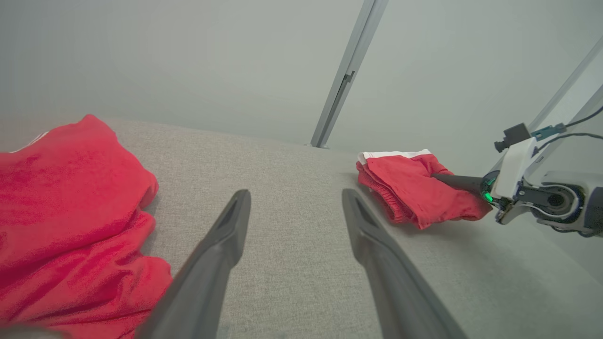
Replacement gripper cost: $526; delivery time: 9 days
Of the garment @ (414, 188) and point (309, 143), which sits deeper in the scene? Point (309, 143)
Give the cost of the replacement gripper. The replacement gripper costs $526.
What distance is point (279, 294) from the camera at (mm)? Approximately 198 millimeters
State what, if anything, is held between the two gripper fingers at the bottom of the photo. Nothing; the fingers are open
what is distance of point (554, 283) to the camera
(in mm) Approximately 356 millimeters
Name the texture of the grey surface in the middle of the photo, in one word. Speckled
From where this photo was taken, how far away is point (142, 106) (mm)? Approximately 602 millimeters
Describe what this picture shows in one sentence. Two dark gripper fingers point over a grey surface with a large red cloth on the left and a folded red cloth on the right, where another robot arm is touching it.
